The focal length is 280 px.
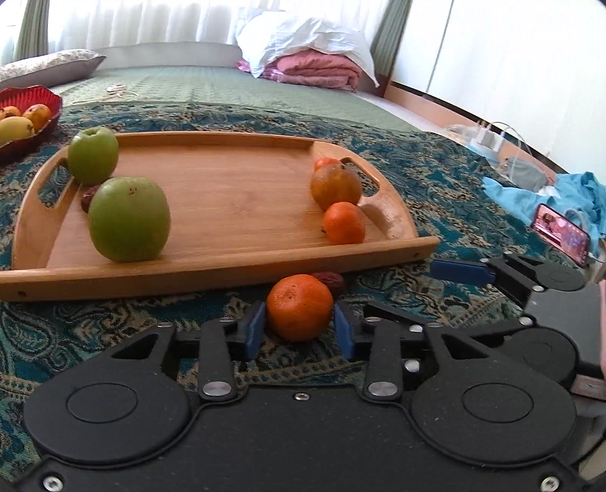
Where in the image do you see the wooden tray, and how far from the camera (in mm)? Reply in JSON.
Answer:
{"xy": [235, 212], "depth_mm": 247}

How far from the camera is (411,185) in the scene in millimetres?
427

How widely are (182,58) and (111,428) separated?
176.5 cm

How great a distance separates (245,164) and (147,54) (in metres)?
1.512

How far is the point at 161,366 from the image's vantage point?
0.069 metres

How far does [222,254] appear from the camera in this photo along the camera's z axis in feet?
0.668

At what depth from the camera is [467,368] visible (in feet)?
0.203

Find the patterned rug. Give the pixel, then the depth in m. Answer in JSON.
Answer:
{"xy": [436, 182], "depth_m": 0.478}

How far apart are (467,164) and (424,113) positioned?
0.869m

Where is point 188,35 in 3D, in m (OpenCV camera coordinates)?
(-0.636, -1.145, 1.190)

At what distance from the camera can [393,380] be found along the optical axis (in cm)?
6.4

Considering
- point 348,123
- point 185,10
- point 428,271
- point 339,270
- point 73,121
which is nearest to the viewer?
point 339,270

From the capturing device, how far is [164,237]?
0.165 m

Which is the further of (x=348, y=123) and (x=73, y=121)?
(x=348, y=123)

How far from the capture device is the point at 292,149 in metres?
0.404

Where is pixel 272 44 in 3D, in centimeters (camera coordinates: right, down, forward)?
(-13.9, -93.8, 112.7)

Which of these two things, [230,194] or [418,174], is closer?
[230,194]

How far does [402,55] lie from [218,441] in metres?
1.954

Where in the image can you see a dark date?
(333,282)

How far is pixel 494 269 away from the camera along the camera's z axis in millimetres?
180
